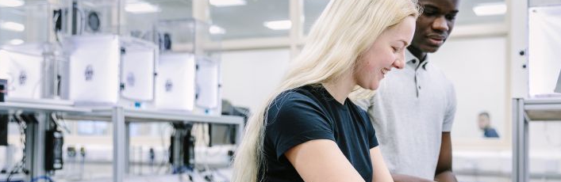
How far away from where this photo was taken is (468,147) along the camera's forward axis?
4.40 metres

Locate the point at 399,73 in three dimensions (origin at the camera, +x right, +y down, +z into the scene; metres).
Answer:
(0.27, -0.04, 1.30)

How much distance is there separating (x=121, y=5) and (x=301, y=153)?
277cm

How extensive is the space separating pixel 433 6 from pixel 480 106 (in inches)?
210

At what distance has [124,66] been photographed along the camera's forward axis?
2870 mm

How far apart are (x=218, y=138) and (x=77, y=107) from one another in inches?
51.1

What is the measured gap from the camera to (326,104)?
2.81 ft

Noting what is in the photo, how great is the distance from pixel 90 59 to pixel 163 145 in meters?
2.19

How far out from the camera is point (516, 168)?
5.11ft

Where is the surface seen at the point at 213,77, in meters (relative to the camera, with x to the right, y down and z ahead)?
(-0.42, -0.08, 3.66)

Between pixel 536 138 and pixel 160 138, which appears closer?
pixel 536 138

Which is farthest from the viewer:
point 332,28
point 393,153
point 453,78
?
point 453,78

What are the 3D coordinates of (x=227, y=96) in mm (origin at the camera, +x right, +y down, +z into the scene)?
(-581, 65, 6379)

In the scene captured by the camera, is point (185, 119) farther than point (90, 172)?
No

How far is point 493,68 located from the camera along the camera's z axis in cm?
622

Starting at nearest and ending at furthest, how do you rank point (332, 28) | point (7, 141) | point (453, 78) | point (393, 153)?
point (332, 28) < point (393, 153) < point (7, 141) < point (453, 78)

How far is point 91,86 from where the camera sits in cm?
278

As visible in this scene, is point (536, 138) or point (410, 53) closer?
point (410, 53)

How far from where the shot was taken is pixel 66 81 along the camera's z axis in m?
2.90

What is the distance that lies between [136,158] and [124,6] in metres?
2.18

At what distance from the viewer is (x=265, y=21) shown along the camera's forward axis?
5426 millimetres

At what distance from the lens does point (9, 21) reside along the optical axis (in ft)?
12.3

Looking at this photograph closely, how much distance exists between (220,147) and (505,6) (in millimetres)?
2476
